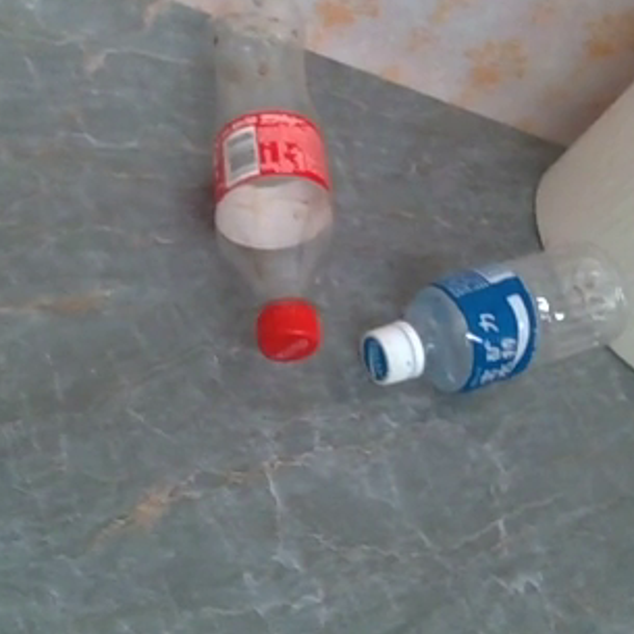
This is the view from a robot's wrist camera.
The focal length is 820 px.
After swapping the positions of the red-capped bottle seen at (271, 167) and the white cap seen at (391, 348) in an editor, which side of the white cap seen at (391, 348) is the red-capped bottle seen at (271, 167) on, left or right? right
Project the centers of the white cap seen at (391, 348) and the red-capped bottle seen at (271, 167) onto the image's horizontal axis. Which end of the resulting interval, right or left, comes from the red-capped bottle seen at (271, 167)? left
If the photo is revealed on screen with an upward wipe, which of the white cap seen at (391, 348) or the red-capped bottle seen at (271, 167) shows up first? the white cap
